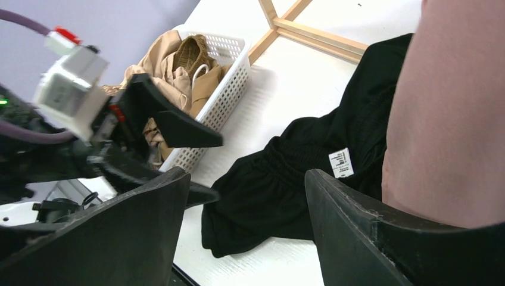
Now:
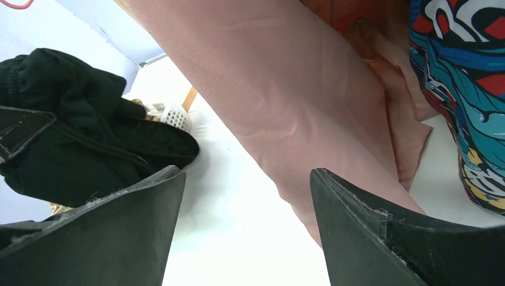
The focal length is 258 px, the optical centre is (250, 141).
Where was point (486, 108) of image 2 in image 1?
out of view
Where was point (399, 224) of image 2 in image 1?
on the gripper
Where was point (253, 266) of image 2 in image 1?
[276, 264]
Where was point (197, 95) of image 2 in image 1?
[266, 52]
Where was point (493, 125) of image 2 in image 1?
out of view
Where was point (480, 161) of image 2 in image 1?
out of view
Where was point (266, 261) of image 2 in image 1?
[291, 266]
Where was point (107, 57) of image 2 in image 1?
out of view
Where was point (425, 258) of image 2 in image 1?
on the gripper
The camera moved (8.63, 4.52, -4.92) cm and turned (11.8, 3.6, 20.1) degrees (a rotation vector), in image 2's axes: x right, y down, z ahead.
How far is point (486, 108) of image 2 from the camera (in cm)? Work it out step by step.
Match in image 1: out of view, so can't triangulate
Estimated depth ≈ 14.1 cm
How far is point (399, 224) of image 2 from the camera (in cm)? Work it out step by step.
Match in image 1: it moves with the camera, so can't triangulate
Estimated depth ≈ 6.6 cm
